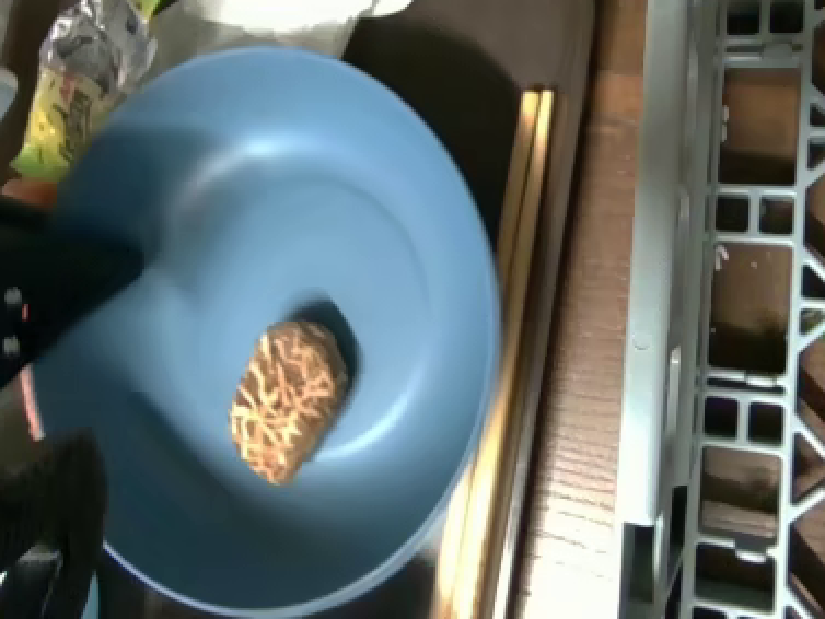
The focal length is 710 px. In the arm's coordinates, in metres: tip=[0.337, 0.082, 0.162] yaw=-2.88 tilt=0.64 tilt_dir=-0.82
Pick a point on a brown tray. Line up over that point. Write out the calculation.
Brown tray: pixel (489, 40)
Where the gripper would land: (631, 378)
Gap right in the image ≈ -0.052 m
Gap up in the image ≈ 0.131 m
Image right, in the arm's axes = (cos(yaw), sin(yaw)) = (cos(-2.88), sin(-2.88)) = (-0.966, -0.259)
Image up, in the arm's axes = (-sin(yaw), cos(yaw)) = (0.259, -0.966)
Move = gap right × image right + gap up × image up = -0.052 × (-0.966, -0.259) + 0.131 × (0.259, -0.966) = (0.084, -0.113) m
New position = tip + move = (0.337, 0.082) + (0.084, -0.113) = (0.421, -0.031) m
Distance to move = √(0.084² + (-0.113)²) = 0.141 m
Lined up before moving (within 0.02 m)? 0.141 ≥ 0.02, so no
